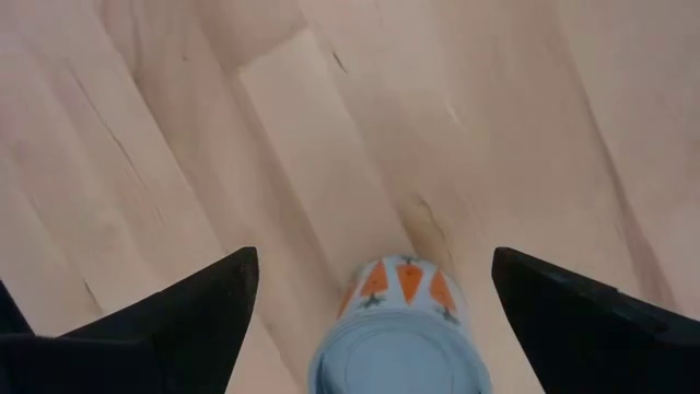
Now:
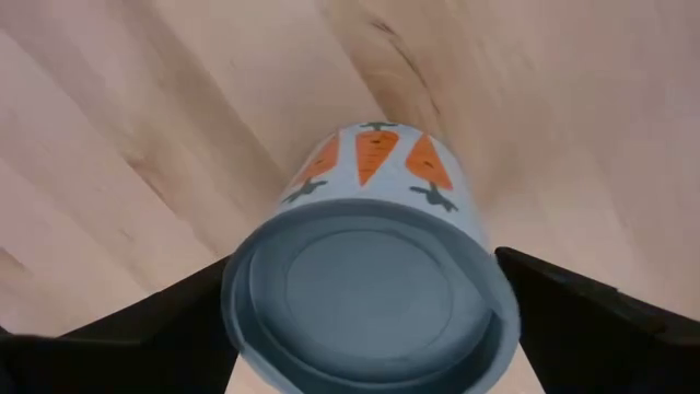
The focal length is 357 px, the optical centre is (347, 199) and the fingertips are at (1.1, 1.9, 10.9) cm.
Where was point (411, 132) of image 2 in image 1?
[430, 268]
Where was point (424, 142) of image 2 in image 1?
[439, 277]
